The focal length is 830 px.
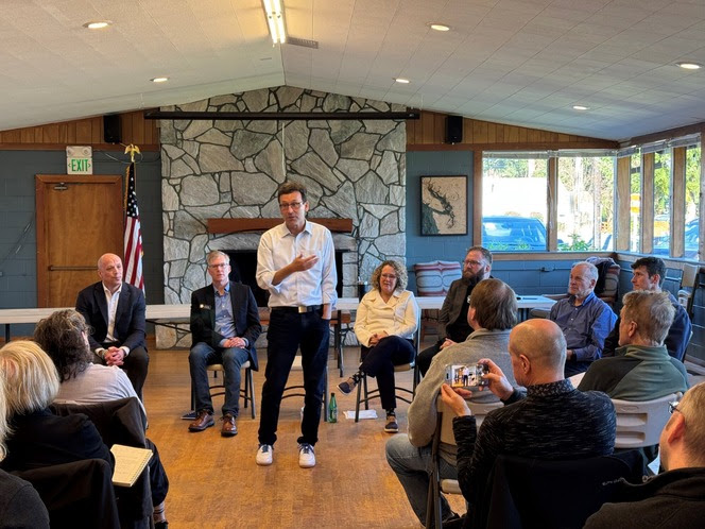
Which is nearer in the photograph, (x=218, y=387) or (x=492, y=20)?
(x=492, y=20)

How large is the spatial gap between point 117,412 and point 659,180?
7.39 metres

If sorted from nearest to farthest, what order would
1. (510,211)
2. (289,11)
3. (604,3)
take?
(604,3) < (289,11) < (510,211)

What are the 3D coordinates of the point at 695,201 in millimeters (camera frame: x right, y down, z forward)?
(3315, -610, 8016)

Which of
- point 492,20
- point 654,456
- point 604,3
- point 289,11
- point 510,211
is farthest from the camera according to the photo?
point 510,211

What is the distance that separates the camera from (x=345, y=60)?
7348mm

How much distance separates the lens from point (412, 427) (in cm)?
316

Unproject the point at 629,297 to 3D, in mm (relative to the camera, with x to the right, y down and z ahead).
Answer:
(1066, 129, 3201)

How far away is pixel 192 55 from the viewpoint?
6.84 metres

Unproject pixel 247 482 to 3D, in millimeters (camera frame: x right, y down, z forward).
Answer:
(-553, 1154, 4395)

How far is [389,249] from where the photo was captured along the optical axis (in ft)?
30.4

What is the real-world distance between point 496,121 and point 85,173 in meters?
4.73

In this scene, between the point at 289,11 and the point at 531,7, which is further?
the point at 289,11

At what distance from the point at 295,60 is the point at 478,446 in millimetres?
5871

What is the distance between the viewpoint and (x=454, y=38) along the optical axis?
580 centimetres

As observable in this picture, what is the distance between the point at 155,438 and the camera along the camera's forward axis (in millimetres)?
5332

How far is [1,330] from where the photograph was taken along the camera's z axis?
29.8ft

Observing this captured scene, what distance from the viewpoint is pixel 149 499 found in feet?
9.59

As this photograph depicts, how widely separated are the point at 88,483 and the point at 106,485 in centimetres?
5

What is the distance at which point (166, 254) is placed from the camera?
9.07m

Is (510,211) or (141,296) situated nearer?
(141,296)

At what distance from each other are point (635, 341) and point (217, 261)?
3296mm

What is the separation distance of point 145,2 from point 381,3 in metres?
1.44
